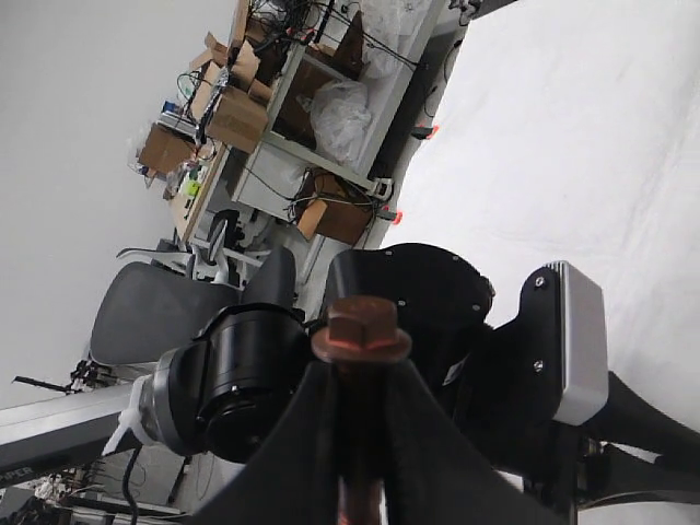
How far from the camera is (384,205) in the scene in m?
2.652

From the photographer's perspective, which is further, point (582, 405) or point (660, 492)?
point (660, 492)

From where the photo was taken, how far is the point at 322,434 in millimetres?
80

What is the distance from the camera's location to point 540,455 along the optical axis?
0.217 metres

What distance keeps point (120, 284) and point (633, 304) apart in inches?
97.95

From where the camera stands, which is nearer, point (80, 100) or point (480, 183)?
point (480, 183)

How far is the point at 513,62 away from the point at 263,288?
184.0 centimetres

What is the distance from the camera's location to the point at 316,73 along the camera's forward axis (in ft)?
9.658

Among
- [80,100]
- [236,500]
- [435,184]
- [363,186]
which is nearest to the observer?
[236,500]

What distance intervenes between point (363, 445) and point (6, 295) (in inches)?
172.08

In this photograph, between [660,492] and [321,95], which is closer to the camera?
[660,492]

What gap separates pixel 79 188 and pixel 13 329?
1082 mm

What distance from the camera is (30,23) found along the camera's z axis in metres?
3.533

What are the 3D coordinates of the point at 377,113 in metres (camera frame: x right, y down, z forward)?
(0.109, -0.620, 2.610)

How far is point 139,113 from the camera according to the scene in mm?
3864

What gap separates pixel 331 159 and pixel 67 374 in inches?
105.68

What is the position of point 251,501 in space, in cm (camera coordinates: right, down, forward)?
(-1.3, 3.2, 6.5)

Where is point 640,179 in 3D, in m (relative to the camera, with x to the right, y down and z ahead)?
(0.217, -0.046, 0.412)

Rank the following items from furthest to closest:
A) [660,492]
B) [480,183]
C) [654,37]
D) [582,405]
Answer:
[480,183] > [654,37] > [660,492] > [582,405]

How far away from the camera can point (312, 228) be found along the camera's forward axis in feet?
8.540

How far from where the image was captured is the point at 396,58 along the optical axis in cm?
255.5

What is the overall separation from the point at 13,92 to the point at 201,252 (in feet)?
5.822

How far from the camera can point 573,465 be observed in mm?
217
